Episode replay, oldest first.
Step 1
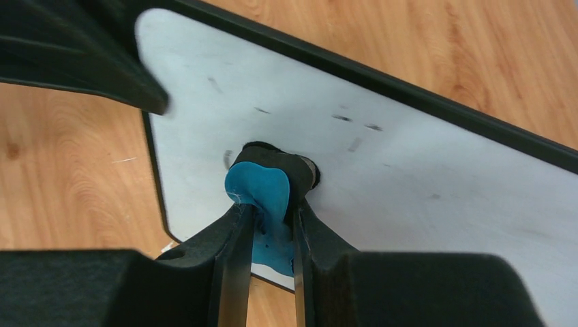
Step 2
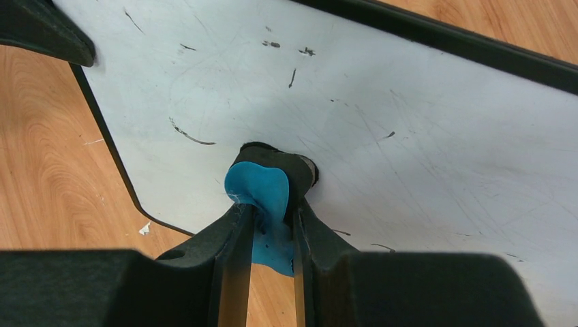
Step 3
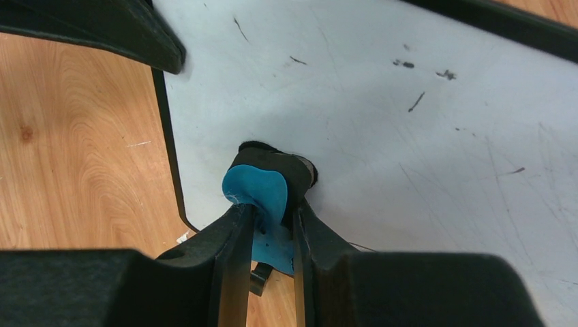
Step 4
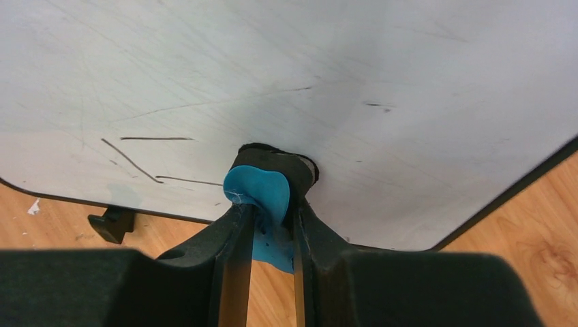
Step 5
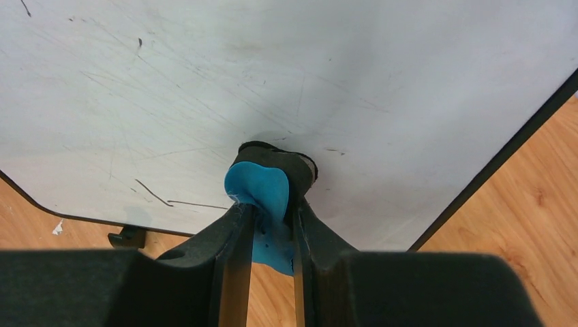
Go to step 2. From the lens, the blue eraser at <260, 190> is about 12 centimetres away.
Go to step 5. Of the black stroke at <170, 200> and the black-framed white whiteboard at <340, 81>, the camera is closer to the black-framed white whiteboard.
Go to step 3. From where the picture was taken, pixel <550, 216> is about 11 centimetres away.
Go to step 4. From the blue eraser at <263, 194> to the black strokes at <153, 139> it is 6 centimetres.
